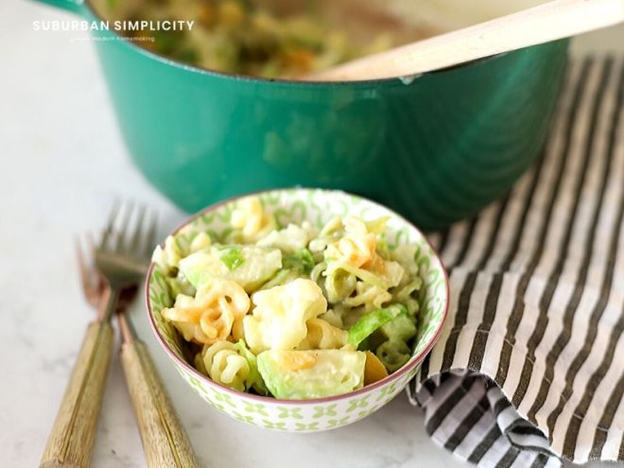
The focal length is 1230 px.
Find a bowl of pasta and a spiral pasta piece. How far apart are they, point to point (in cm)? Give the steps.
Bowl of pasta: pixel (297, 307), depth ≈ 47.2 cm
Spiral pasta piece: pixel (209, 311), depth ≈ 48.6 cm
Offset across the image ≈ 3.5 cm
Depth offset = 48.6 - 47.2 = 1.4 cm
Distance = √(offset across the image² + depth offset²) = √(3.5² + 1.4²) = 3.8 cm
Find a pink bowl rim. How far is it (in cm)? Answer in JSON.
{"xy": [314, 400], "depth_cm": 45.5}
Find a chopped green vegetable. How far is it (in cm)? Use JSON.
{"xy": [311, 372], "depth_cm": 46.5}
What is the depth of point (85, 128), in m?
0.700
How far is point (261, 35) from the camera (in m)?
0.701
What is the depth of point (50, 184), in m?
0.653
